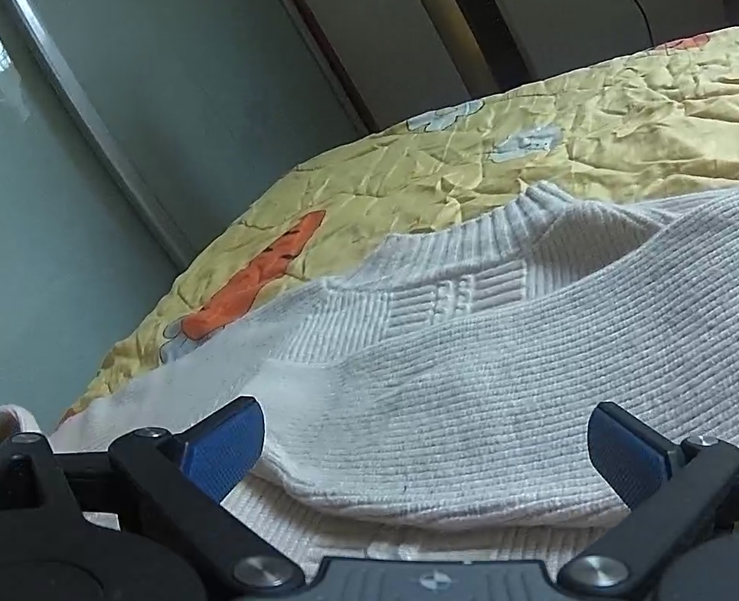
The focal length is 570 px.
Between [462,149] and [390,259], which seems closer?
[390,259]

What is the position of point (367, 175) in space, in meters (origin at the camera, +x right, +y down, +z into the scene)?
(-0.004, -0.139, 0.631)

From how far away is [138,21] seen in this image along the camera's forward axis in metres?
1.018

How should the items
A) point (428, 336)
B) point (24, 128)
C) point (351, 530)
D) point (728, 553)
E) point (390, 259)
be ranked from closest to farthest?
point (728, 553) → point (351, 530) → point (428, 336) → point (390, 259) → point (24, 128)

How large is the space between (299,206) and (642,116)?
15.56 inches

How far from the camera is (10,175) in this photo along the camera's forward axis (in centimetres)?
80.8

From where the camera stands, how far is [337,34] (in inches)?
58.67

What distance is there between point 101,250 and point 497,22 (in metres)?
0.802

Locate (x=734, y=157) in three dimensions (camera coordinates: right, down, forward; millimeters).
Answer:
(230, -89, 300)

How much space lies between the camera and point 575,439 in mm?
197

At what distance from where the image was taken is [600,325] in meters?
0.235

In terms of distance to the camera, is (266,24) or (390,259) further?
(266,24)

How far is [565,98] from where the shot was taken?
53.0cm

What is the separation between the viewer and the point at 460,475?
0.218 meters

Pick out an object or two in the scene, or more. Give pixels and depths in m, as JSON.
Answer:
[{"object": "cream ribbed knit sweater", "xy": [593, 310], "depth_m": 0.245}]

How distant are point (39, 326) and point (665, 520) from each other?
96.3 centimetres

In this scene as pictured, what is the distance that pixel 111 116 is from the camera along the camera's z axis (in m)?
0.953

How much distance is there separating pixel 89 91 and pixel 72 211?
0.742ft
